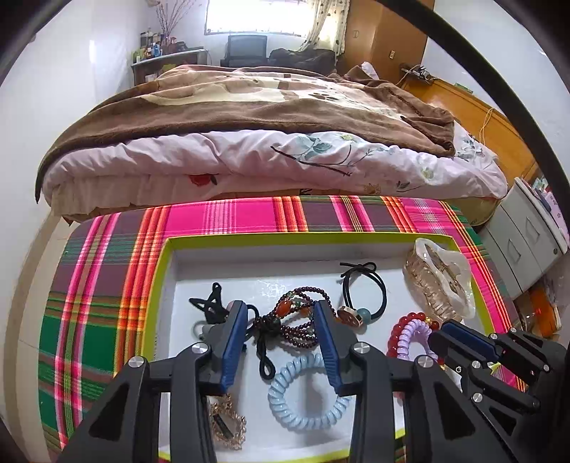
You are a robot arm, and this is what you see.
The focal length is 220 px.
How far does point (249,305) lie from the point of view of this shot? About 154 mm
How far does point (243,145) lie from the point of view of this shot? About 421 mm
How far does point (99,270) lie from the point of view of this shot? About 154 mm
